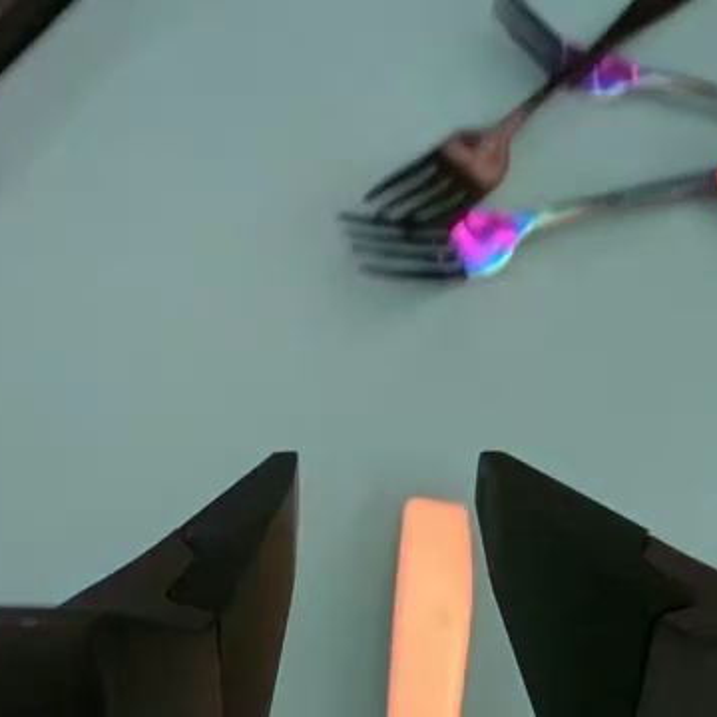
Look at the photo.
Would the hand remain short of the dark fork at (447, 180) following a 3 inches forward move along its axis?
yes
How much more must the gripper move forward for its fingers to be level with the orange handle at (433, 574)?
1.7 inches
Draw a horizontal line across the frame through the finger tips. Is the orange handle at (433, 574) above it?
no
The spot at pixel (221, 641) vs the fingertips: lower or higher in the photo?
lower
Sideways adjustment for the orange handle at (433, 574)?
right by 0.7 inches
